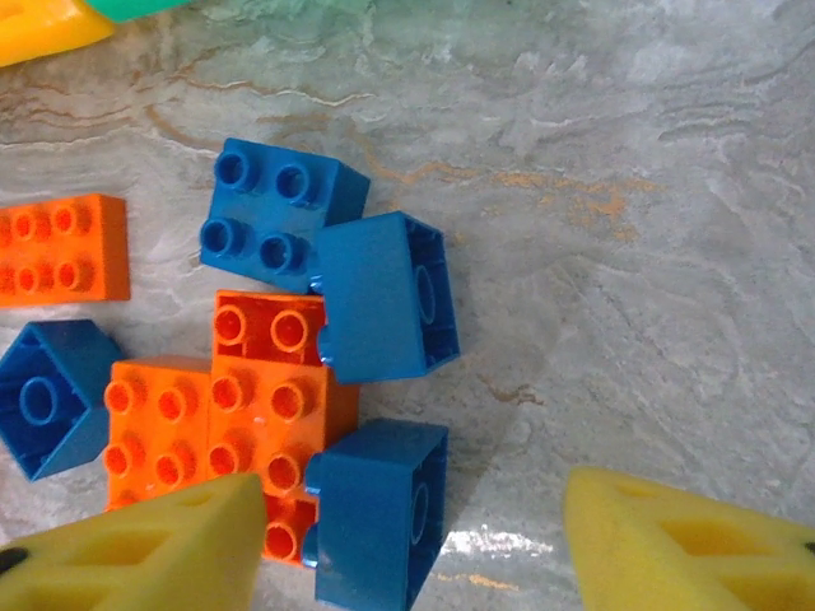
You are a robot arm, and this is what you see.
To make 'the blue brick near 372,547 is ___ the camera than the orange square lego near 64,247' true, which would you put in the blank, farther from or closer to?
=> closer to
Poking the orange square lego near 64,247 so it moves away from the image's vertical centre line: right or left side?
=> right
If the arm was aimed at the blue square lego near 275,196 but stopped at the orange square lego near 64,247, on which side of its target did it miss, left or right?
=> left
